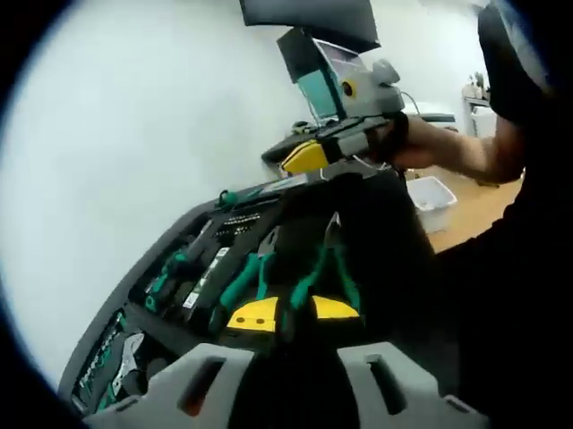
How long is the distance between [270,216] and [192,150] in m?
0.652

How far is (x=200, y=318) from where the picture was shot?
0.143 m

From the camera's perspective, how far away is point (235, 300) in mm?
157

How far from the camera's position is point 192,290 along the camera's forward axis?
0.611 ft

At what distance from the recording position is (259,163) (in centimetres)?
118.3

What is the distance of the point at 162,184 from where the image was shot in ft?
1.882

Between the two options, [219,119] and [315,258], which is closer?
[315,258]

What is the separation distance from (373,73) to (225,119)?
0.941m

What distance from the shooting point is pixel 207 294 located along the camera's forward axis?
17.2 centimetres

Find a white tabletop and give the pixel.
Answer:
[134,133]

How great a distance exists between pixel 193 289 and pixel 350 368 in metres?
0.197

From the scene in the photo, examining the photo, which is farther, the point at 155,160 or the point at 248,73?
the point at 248,73

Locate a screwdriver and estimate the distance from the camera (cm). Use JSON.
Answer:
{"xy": [174, 266], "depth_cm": 24.6}

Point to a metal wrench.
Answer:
[127, 353]

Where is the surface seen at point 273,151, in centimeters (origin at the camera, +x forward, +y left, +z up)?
(122.6, 11.1, 42.8)

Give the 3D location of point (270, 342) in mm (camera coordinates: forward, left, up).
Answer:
(64, 8, -52)

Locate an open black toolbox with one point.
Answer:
[375, 232]

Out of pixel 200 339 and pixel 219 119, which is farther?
pixel 219 119

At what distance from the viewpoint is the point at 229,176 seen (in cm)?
92.5

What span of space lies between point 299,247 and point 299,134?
1443mm

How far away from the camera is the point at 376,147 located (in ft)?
0.647
